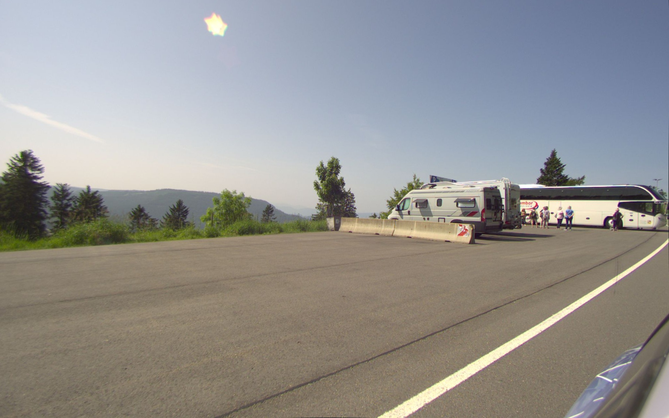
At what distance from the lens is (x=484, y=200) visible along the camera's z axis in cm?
1634

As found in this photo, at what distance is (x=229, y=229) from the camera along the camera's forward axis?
18.1 meters

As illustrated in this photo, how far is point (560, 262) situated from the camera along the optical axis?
31.8 feet

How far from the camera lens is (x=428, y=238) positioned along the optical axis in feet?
52.3

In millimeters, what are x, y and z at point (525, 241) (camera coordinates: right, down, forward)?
(8599, 1568, 15213)

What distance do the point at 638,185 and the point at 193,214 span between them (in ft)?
102

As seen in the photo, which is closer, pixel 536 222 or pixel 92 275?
pixel 92 275

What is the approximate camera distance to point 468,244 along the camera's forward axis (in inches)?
546

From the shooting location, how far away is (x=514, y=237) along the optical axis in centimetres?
1787

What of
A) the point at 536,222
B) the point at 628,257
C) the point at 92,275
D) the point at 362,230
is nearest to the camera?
the point at 92,275

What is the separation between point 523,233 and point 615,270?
1294cm

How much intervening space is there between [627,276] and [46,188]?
89186mm

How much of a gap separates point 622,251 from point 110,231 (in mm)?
19479

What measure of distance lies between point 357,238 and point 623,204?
24.2 meters

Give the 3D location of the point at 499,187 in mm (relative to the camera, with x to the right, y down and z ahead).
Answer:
(8461, -846, 17315)

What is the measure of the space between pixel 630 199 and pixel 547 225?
605 centimetres

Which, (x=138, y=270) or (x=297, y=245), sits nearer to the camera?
(x=138, y=270)

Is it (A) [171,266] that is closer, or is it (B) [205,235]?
(A) [171,266]

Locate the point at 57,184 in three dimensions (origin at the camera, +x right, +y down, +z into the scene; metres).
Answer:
(-56.19, -4.09, 71.34)

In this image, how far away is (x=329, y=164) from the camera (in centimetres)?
2338

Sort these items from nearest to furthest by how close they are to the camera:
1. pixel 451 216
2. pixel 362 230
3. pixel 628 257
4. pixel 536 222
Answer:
pixel 628 257, pixel 451 216, pixel 362 230, pixel 536 222

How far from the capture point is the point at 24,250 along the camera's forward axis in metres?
12.0

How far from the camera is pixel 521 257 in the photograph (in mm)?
10240
